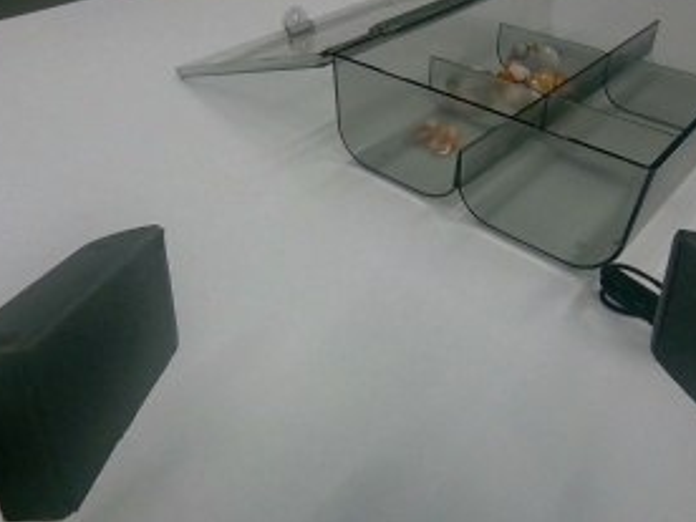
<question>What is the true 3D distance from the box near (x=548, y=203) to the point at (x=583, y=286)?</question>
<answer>30 millimetres</answer>
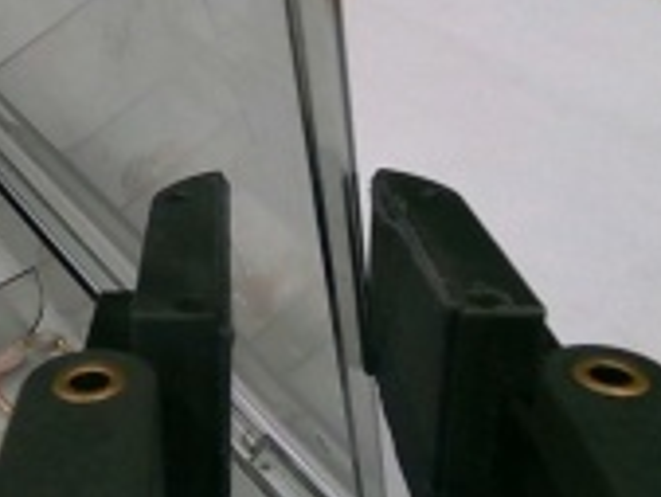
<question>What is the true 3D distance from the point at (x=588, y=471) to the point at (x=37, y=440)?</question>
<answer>40 millimetres</answer>
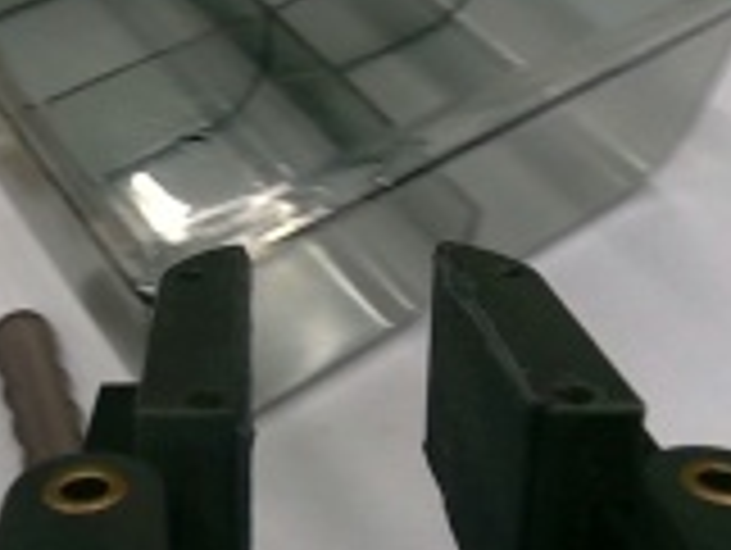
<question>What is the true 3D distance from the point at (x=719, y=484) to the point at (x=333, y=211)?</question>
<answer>74 millimetres</answer>
